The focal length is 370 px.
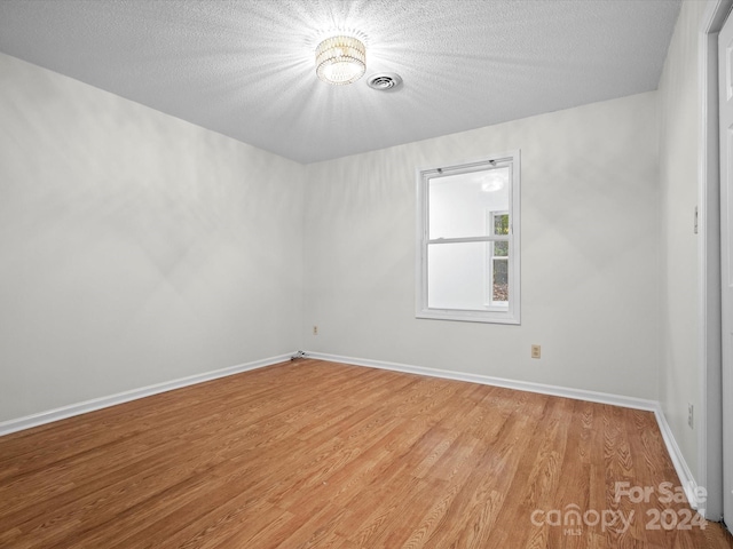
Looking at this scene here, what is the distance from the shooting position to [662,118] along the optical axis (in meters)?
2.71

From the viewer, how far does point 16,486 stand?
183 centimetres

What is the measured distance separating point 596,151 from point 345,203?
2.63m

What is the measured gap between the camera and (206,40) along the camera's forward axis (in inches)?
92.3

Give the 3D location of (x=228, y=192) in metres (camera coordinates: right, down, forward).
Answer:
(-1.47, -0.87, 3.97)

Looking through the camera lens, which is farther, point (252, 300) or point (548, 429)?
point (252, 300)

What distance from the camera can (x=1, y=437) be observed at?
2.39 m

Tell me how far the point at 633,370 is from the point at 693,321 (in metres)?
1.44

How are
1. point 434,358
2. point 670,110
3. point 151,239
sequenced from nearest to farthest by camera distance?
point 670,110 < point 151,239 < point 434,358

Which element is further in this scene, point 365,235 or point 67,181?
point 365,235

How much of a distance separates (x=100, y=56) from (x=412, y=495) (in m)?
3.30

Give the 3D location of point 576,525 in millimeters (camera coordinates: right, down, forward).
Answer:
(868, 1038, 1544)

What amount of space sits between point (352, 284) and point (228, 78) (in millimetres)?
2501

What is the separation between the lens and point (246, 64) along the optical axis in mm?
2611

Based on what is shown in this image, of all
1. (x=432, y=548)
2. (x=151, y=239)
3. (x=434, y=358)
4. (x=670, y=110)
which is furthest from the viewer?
(x=434, y=358)

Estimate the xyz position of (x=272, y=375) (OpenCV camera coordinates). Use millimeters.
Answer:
(-986, 1057, 3900)

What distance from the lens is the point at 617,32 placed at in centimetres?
227

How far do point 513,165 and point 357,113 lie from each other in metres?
1.53

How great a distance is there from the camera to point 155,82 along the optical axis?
286cm

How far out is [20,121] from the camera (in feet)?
8.36

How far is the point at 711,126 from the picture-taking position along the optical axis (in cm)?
160

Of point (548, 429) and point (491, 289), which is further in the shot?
point (491, 289)

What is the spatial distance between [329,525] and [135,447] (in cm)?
142
